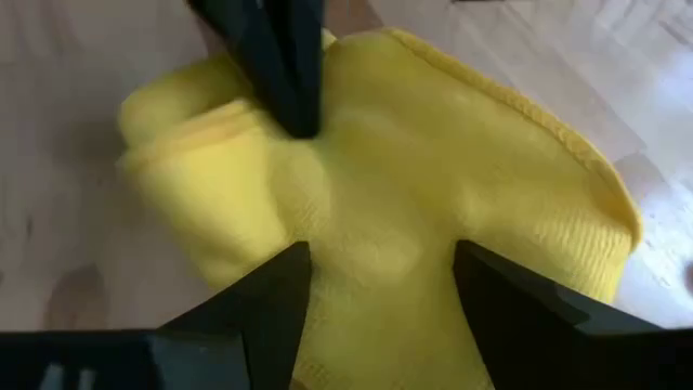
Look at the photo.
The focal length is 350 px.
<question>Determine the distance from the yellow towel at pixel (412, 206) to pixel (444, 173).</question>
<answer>About 15 millimeters, straight-line.</answer>
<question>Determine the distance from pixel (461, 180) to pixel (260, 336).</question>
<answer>About 77 millimeters, straight-line.</answer>
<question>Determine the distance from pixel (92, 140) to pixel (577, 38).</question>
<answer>About 250 millimeters, straight-line.</answer>
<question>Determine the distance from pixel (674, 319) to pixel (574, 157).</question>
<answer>About 88 millimeters, straight-line.</answer>
